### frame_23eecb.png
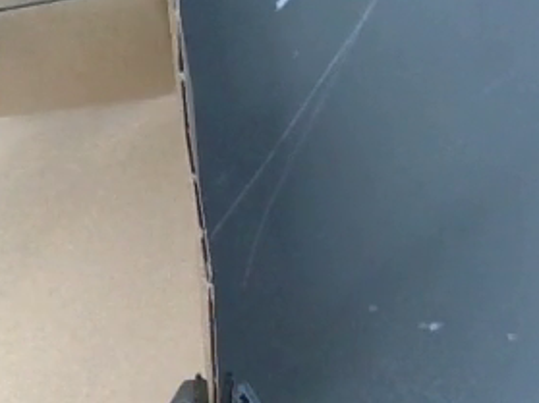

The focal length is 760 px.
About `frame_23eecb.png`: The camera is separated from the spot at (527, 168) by 0.242 meters.
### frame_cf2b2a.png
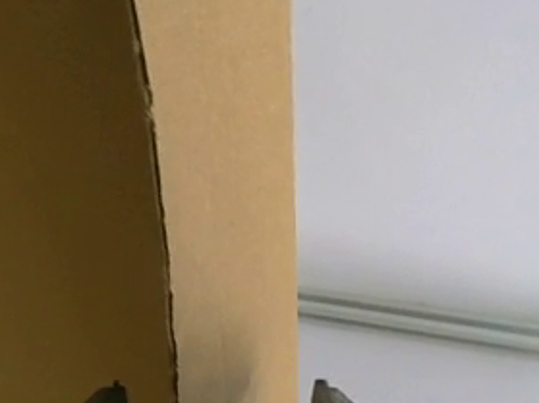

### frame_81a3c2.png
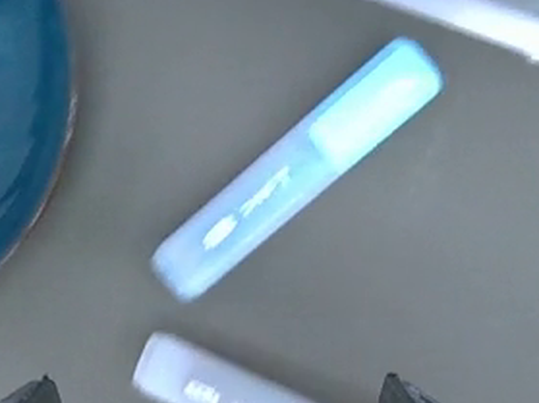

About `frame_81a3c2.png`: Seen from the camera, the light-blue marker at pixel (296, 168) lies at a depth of 0.264 meters.
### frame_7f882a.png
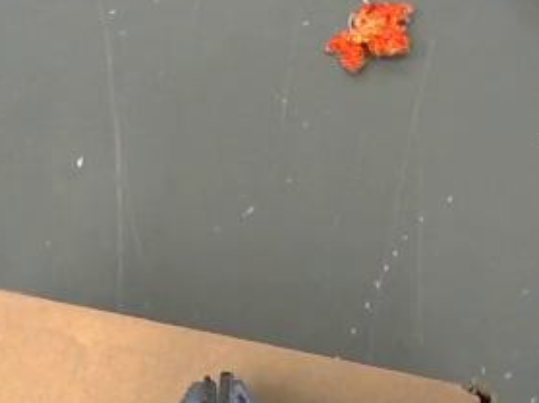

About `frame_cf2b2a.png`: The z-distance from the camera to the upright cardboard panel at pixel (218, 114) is 0.116 meters.
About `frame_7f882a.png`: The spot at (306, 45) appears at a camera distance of 0.426 meters.
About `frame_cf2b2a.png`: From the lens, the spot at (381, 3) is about 0.592 meters away.
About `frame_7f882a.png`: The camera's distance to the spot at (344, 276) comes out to 0.355 meters.
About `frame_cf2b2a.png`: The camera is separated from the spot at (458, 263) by 0.766 meters.
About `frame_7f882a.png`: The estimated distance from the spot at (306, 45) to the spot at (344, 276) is 0.140 meters.
